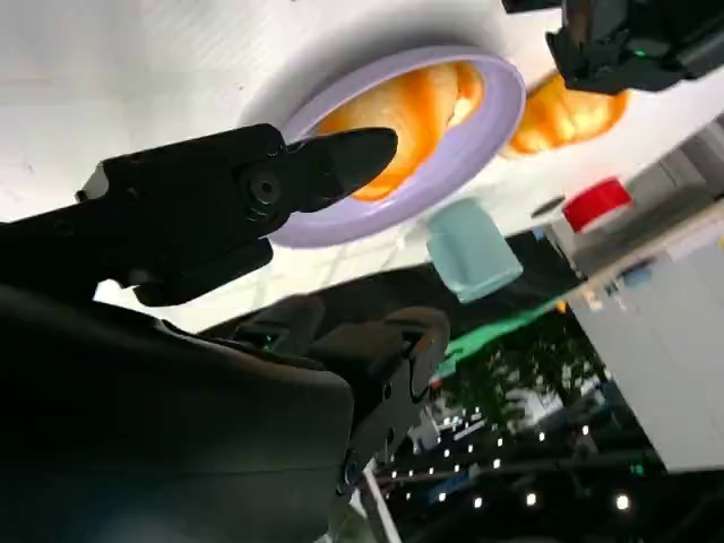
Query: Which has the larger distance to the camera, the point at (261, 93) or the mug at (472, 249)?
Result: The mug at (472, 249).
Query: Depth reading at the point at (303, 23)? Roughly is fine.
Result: 19 cm.
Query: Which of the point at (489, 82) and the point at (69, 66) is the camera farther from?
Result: The point at (489, 82).
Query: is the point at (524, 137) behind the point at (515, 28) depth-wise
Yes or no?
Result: Yes.
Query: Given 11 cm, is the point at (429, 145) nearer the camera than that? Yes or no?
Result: No.
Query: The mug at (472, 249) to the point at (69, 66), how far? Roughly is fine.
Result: 38 cm.
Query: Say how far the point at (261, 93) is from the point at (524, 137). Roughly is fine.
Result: 21 cm.
